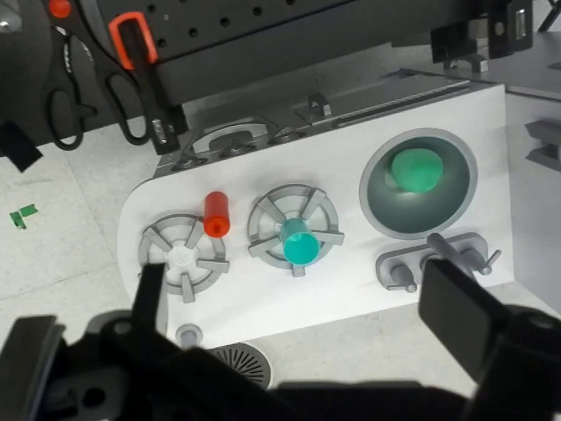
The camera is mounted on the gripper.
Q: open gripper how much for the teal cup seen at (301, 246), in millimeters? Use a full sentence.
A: The real width of the teal cup seen at (301, 246) is roughly 46 millimeters.
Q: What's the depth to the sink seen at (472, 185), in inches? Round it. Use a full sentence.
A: Relative to the camera, the sink seen at (472, 185) sits at a depth of 27 inches.
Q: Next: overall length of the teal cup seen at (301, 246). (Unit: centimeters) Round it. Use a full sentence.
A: At its longest, the teal cup seen at (301, 246) measures roughly 7 centimeters.
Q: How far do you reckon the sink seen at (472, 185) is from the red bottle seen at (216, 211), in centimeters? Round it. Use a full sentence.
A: The sink seen at (472, 185) and the red bottle seen at (216, 211) are 38 centimeters apart.
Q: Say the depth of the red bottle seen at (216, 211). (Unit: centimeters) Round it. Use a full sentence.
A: The camera sees the red bottle seen at (216, 211) at a depth of 65 centimeters.
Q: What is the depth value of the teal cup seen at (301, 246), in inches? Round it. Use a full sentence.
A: In this image, the depth of the teal cup seen at (301, 246) is roughly 25 inches.
